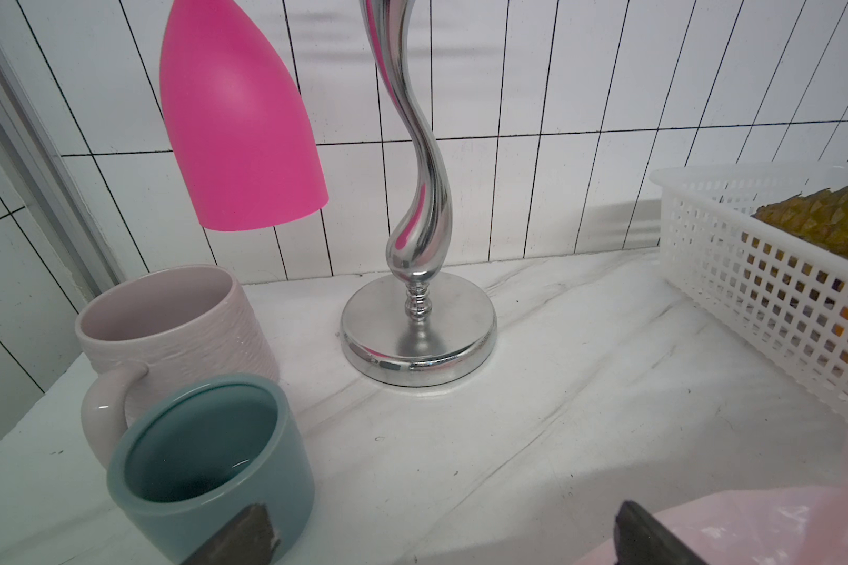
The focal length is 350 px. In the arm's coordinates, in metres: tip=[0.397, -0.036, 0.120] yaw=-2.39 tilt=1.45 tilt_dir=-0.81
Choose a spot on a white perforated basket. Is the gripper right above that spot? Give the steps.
White perforated basket: at (827, 316)
Where the gripper would land: below the image
Error right in the image ≈ 0.278 m
Error up in the image ≈ 0.155 m
Image right, in the arm's axes = (cos(yaw), sin(yaw)) = (cos(-2.39), sin(-2.39)) = (-0.731, -0.683)
Image up, in the arm's axes = (-sin(yaw), cos(yaw)) = (0.683, -0.731)
Move = error right * image right + error up * image up = 0.278 * (-0.731, -0.683) + 0.155 * (0.683, -0.731) = (-0.097, -0.303) m
New position = tip + move = (0.397, -0.036) + (-0.097, -0.303) = (0.300, -0.339) m
Distance to move = sqrt((-0.097)^2 + (-0.303)^2) = 0.318 m
Lined up (within 0.02 m)? 0.318 >= 0.02, so no
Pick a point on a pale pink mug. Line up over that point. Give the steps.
Pale pink mug: at (139, 323)
Where the gripper would land: below the image
Error right in the image ≈ -0.187 m
Error up in the image ≈ 0.135 m
Image right, in the arm's axes = (cos(yaw), sin(yaw)) = (cos(-2.39), sin(-2.39)) = (-0.731, -0.683)
Image up, in the arm's axes = (-sin(yaw), cos(yaw)) = (0.683, -0.731)
Move = error right * image right + error up * image up = -0.187 * (-0.731, -0.683) + 0.135 * (0.683, -0.731) = (0.229, 0.029) m
New position = tip + move = (0.397, -0.036) + (0.229, 0.029) = (0.626, -0.007) m
Distance to move = sqrt(0.229^2 + 0.029^2) = 0.231 m
Already lined up (within 0.02 m)? 0.231 >= 0.02, so no
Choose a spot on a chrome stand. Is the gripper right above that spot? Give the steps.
Chrome stand: at (419, 319)
Where the gripper would land: below the image
Error right in the image ≈ -0.008 m
Error up in the image ≈ 0.202 m
Image right, in the arm's axes = (cos(yaw), sin(yaw)) = (cos(-2.39), sin(-2.39)) = (-0.731, -0.683)
Image up, in the arm's axes = (-sin(yaw), cos(yaw)) = (0.683, -0.731)
Move = error right * image right + error up * image up = -0.008 * (-0.731, -0.683) + 0.202 * (0.683, -0.731) = (0.144, -0.142) m
New position = tip + move = (0.397, -0.036) + (0.144, -0.142) = (0.541, -0.178) m
Distance to move = sqrt(0.144^2 + (-0.142)^2) = 0.202 m
Lined up (within 0.02 m)? 0.202 >= 0.02, so no
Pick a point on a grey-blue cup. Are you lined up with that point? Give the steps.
Grey-blue cup: at (188, 465)
Where the gripper would land: below the image
Error right in the image ≈ -0.124 m
Error up in the image ≈ 0.059 m
Image right, in the arm's axes = (cos(yaw), sin(yaw)) = (cos(-2.39), sin(-2.39)) = (-0.731, -0.683)
Image up, in the arm's axes = (-sin(yaw), cos(yaw)) = (0.683, -0.731)
Move = error right * image right + error up * image up = -0.124 * (-0.731, -0.683) + 0.059 * (0.683, -0.731) = (0.131, 0.042) m
New position = tip + move = (0.397, -0.036) + (0.131, 0.042) = (0.528, 0.006) m
Distance to move = sqrt(0.131^2 + 0.042^2) = 0.138 m
Lined up (within 0.02 m)? 0.138 >= 0.02, so no
